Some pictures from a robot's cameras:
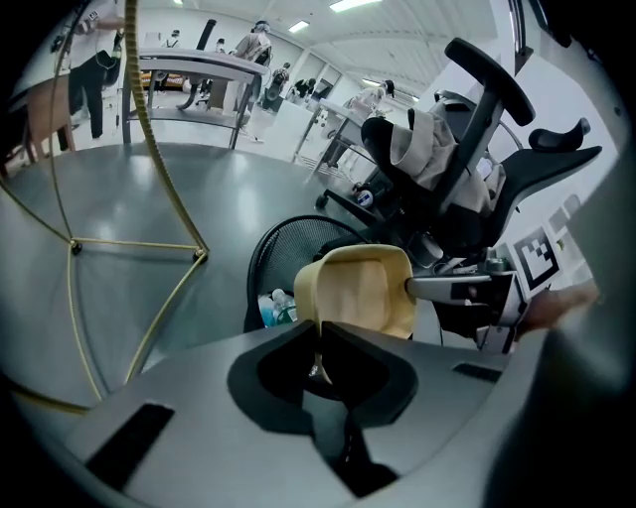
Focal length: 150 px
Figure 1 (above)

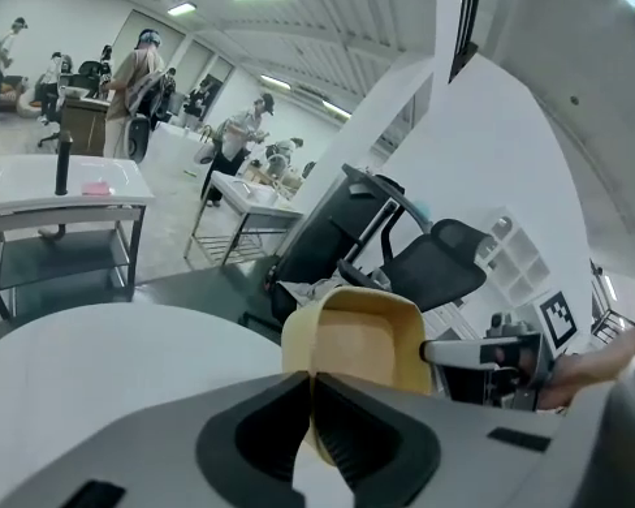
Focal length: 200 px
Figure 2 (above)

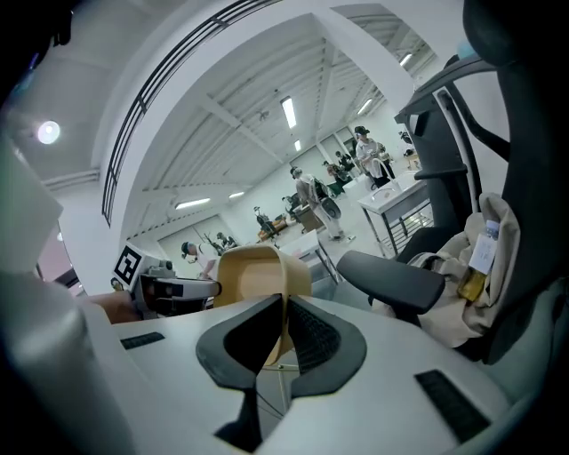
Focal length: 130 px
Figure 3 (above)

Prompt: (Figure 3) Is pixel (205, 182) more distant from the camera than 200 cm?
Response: yes

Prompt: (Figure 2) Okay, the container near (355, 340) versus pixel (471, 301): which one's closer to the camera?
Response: the container near (355, 340)

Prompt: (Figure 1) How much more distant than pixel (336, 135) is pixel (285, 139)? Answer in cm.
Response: 136.0 cm

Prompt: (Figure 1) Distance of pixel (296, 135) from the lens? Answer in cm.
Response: 267.3 cm

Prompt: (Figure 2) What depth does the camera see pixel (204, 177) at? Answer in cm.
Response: 302.1 cm

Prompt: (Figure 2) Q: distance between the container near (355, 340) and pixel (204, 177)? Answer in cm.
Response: 372.1 cm

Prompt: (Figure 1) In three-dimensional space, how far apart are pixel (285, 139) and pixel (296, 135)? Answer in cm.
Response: 66.8 cm

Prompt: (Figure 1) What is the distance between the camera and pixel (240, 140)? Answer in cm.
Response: 141.0 cm

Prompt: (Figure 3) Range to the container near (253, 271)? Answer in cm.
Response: 18.0 cm

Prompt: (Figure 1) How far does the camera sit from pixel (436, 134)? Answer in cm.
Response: 22.3 cm

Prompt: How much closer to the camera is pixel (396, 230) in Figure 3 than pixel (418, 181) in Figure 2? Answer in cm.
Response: 55.8 cm

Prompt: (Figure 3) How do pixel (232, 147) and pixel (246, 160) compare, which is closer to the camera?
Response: pixel (232, 147)

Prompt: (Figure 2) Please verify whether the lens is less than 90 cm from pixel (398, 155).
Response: no

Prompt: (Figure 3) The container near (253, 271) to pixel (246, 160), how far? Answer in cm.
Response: 421.4 cm

